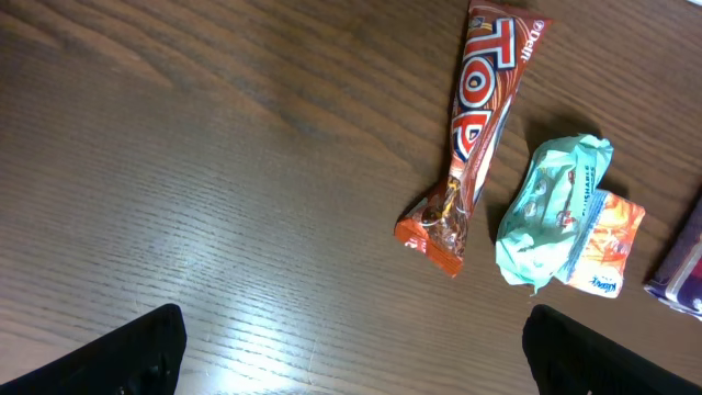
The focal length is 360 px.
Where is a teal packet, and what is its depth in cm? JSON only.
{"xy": [542, 223], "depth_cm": 24.5}
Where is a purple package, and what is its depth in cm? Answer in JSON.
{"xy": [674, 285], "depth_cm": 29.5}
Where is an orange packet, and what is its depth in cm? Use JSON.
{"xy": [506, 31], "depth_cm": 21.4}
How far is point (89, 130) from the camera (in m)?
0.211
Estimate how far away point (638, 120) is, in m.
0.277
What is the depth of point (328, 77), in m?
0.229
